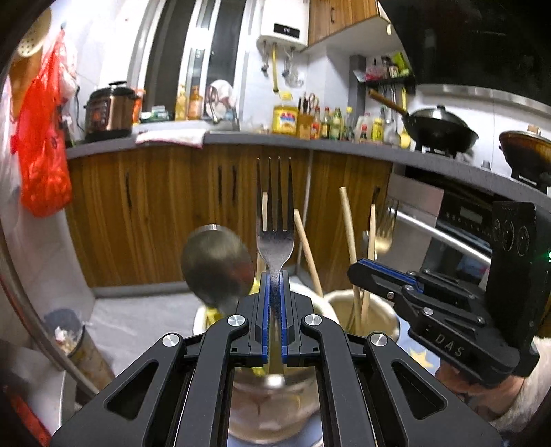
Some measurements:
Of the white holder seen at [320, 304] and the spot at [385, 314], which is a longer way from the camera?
The spot at [385, 314]
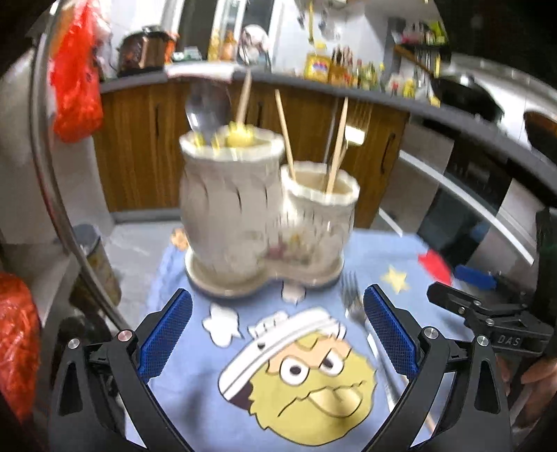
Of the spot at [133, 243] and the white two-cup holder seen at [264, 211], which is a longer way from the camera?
The spot at [133, 243]
